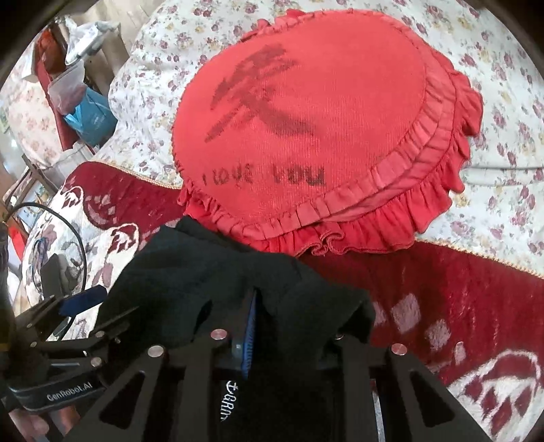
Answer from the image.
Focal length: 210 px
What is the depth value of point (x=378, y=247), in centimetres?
16.5 cm.
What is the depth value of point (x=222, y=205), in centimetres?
21.3 cm.
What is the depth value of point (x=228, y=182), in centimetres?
19.5 cm.
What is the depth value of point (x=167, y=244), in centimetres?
16.4 cm.
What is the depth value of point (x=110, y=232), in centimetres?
32.3 cm.
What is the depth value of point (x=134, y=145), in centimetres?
43.2 cm.
